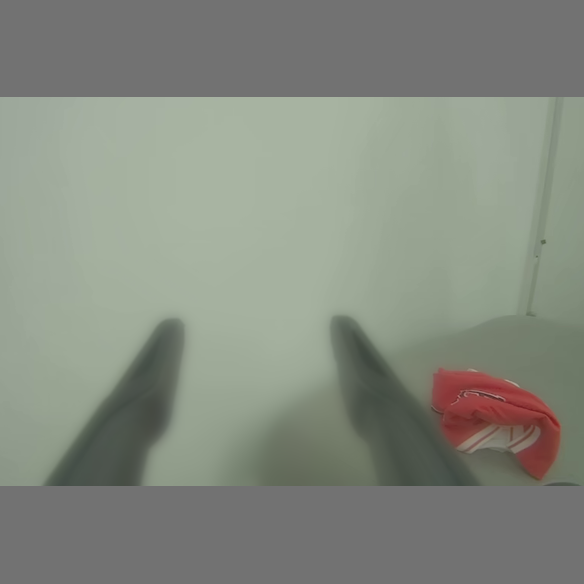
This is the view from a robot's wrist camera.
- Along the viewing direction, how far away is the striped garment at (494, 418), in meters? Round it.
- Around 0.49 metres
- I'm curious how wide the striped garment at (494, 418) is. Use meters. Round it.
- Around 0.10 metres
